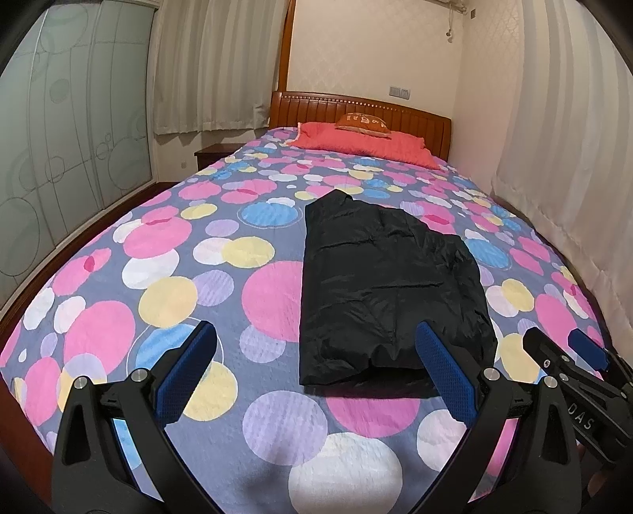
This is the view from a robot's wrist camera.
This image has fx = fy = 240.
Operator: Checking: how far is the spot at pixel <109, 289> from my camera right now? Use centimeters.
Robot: ~30.3 centimeters
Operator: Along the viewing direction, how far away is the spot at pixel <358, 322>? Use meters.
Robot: ~0.243 meters
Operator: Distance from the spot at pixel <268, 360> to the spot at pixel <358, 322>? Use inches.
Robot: ~4.8 inches
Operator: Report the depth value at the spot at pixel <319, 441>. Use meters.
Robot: ~0.198 meters
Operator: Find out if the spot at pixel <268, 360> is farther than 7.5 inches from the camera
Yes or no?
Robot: Yes
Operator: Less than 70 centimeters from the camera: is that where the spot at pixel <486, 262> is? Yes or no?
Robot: Yes
